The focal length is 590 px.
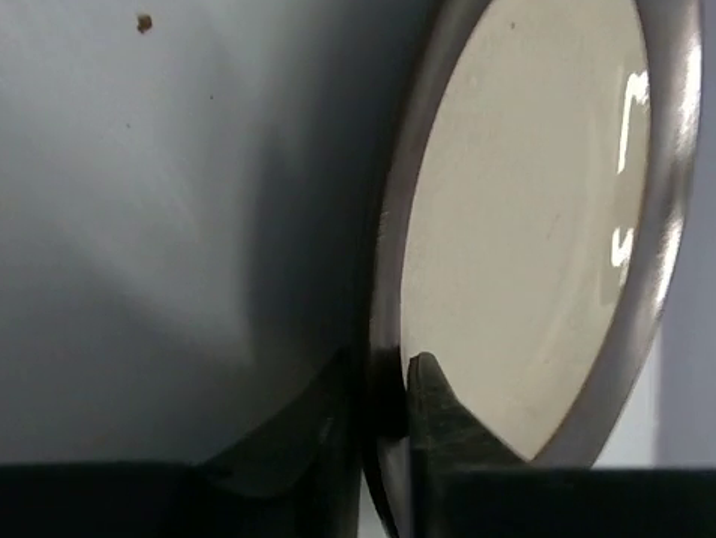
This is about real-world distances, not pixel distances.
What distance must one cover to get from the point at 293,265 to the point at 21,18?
61mm

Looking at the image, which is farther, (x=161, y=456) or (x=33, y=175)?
(x=161, y=456)

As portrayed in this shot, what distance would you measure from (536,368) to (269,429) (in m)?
0.15

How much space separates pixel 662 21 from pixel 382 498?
0.19 m

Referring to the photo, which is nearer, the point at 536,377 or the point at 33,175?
the point at 33,175

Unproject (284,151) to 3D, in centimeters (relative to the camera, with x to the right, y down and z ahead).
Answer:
(-1.4, -2.2, 11.6)

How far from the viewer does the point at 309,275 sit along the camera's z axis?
12.8 centimetres

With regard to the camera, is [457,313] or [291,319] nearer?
[291,319]

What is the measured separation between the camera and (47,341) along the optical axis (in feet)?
0.30

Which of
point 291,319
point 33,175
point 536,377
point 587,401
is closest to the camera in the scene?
point 33,175

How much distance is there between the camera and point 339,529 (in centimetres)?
9.3

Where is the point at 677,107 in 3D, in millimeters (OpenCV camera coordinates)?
(131, -67, 233)

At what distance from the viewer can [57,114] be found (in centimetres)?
8.5

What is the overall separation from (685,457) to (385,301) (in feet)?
1.82

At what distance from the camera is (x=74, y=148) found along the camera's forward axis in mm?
87

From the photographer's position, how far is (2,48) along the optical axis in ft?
0.26

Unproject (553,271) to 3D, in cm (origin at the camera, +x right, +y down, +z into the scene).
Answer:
(7.3, 0.1, 21.6)

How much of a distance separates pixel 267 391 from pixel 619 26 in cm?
17.0

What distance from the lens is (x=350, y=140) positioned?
0.425 feet

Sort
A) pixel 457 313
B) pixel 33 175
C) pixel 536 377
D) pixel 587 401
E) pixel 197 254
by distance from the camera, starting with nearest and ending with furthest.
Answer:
1. pixel 33 175
2. pixel 197 254
3. pixel 457 313
4. pixel 536 377
5. pixel 587 401

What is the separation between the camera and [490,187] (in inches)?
6.63

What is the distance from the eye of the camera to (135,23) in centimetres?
9.0

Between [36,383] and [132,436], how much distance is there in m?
0.02
